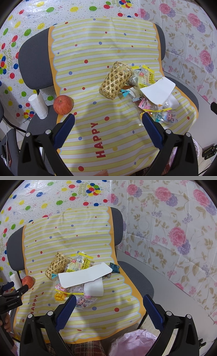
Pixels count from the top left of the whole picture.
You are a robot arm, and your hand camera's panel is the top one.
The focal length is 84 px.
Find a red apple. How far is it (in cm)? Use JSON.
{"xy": [63, 103], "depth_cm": 26.3}
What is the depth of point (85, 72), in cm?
32.8
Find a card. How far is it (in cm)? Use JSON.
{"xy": [158, 91], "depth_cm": 24.8}
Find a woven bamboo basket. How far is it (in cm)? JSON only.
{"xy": [115, 80], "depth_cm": 28.4}
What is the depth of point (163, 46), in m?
0.38
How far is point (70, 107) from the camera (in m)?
0.29
